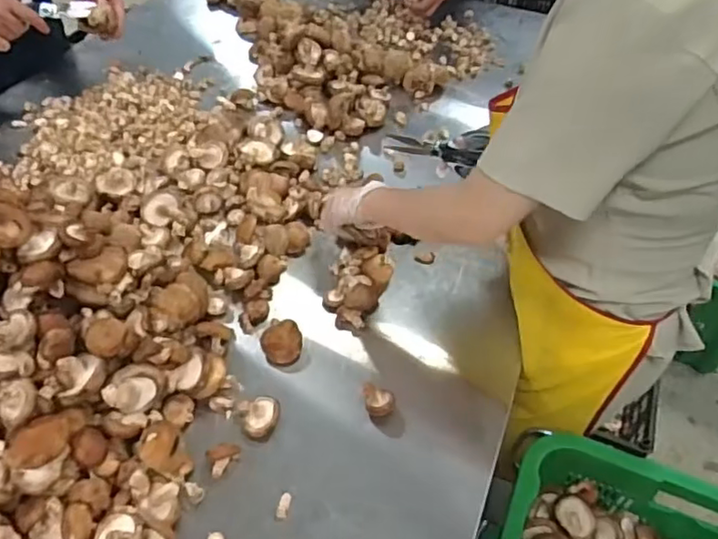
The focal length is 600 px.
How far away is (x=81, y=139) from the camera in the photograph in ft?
3.641

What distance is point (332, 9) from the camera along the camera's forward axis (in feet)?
4.998

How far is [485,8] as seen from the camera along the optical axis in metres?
1.592

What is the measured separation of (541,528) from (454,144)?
1.939 ft

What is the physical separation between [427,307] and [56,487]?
52.5 centimetres

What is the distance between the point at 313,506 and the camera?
69.0 centimetres

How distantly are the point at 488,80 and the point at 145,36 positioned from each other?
2.631ft

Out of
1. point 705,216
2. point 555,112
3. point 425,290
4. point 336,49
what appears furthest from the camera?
point 336,49

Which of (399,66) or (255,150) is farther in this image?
(399,66)

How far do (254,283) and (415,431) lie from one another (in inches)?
12.25

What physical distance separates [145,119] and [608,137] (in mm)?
881

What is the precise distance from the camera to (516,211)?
654mm

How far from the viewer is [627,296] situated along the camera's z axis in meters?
0.698

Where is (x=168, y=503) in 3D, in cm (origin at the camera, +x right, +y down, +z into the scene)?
(-21.0, 25.7, 66.7)

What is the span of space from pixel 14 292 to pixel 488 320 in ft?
2.016

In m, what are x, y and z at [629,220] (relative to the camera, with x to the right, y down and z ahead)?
(0.297, -0.054, 0.666)

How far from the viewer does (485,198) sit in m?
0.665

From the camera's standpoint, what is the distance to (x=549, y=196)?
2.011ft

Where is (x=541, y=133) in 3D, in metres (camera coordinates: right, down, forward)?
(0.180, -0.134, 0.595)

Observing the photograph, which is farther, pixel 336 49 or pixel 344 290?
pixel 336 49

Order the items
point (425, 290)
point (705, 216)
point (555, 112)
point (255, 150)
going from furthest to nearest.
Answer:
point (255, 150)
point (425, 290)
point (705, 216)
point (555, 112)

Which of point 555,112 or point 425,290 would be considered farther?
point 425,290

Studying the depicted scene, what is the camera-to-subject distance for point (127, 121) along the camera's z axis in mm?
1134
